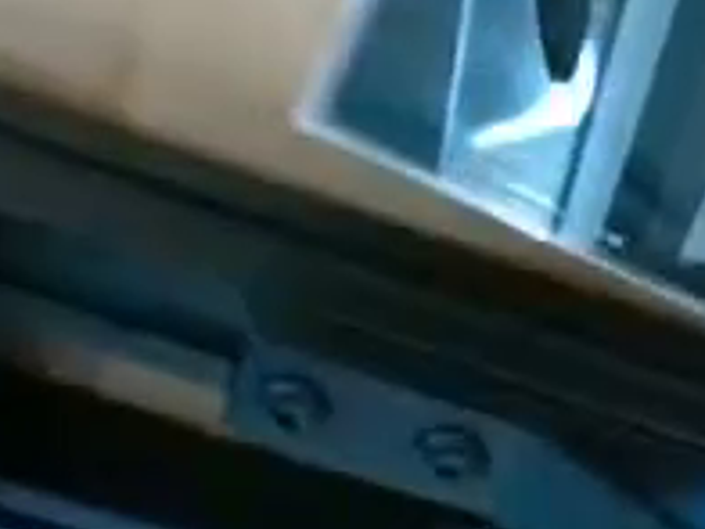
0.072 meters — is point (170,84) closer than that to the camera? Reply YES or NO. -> NO
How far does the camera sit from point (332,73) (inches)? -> 6.1 inches
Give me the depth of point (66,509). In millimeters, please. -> 193 millimeters
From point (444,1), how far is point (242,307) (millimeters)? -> 48 millimeters
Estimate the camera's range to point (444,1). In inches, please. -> 5.7 inches
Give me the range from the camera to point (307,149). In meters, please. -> 0.164 meters
